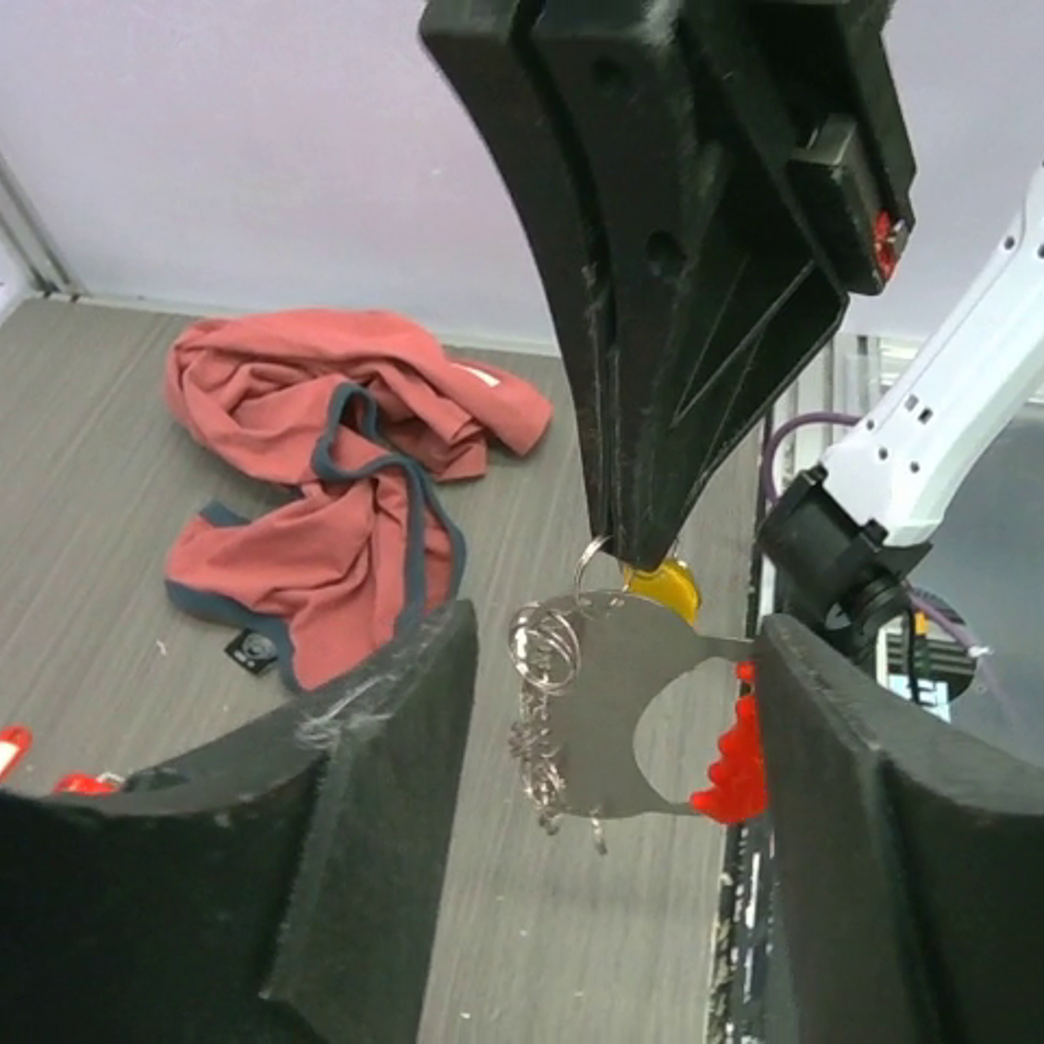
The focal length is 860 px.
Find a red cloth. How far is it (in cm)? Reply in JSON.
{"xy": [255, 386], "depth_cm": 64.1}
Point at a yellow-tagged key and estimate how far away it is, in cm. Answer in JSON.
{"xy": [670, 586], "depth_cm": 21.2}
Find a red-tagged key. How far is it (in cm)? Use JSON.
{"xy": [11, 740], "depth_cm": 53.6}
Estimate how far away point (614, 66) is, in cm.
12.5
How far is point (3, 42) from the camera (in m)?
0.66
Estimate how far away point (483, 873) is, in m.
0.49
